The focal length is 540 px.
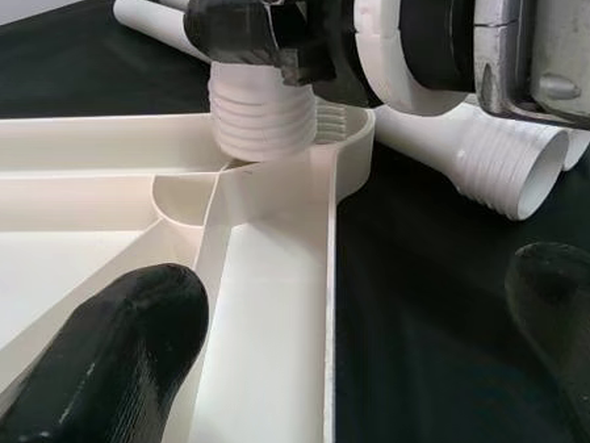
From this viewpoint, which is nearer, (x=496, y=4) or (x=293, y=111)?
(x=496, y=4)

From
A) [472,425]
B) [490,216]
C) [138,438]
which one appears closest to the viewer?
[138,438]

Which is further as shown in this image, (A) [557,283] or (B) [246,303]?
(B) [246,303]

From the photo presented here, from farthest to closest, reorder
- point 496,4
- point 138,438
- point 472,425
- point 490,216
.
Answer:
point 490,216 → point 472,425 → point 496,4 → point 138,438

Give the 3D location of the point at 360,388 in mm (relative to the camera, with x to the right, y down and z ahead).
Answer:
(25, 63, 201)

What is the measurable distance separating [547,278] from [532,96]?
1.99 inches

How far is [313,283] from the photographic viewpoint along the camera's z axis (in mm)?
241

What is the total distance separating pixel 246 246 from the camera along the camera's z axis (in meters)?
0.26

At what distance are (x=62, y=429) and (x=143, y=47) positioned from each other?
46.6 centimetres

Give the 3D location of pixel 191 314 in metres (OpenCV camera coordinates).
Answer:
(-0.018, 0.016, 0.092)

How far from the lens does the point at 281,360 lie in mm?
211

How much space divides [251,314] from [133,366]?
163mm

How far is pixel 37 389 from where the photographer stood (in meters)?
0.06

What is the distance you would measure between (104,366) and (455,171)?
22.9 centimetres

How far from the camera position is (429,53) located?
127 mm

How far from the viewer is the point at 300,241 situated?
262 mm

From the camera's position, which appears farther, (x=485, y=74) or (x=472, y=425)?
(x=472, y=425)

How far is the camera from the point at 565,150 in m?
0.26

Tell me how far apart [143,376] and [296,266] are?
178mm

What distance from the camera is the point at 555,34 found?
0.11 meters

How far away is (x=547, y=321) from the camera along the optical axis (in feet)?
0.29

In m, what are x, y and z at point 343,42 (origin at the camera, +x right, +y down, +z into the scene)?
(0.012, -0.046, 0.138)

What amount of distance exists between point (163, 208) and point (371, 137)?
0.11 m
